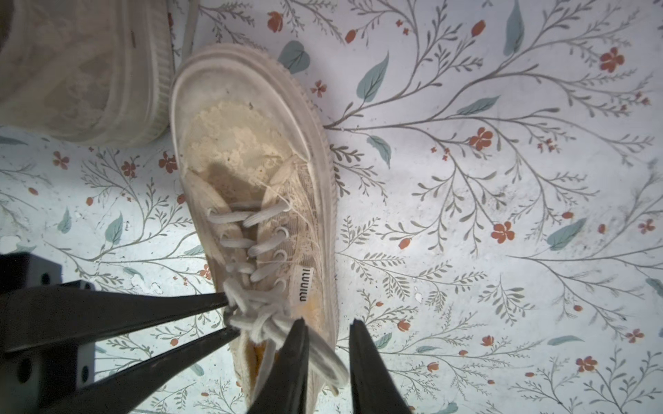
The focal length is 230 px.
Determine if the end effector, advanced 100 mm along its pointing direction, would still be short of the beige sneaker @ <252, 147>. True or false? false
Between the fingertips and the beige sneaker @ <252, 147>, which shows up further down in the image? the fingertips
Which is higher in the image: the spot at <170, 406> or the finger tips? the finger tips
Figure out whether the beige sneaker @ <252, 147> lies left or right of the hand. left
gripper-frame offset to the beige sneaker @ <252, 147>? left 48 mm, up 53 mm and forward 79 mm
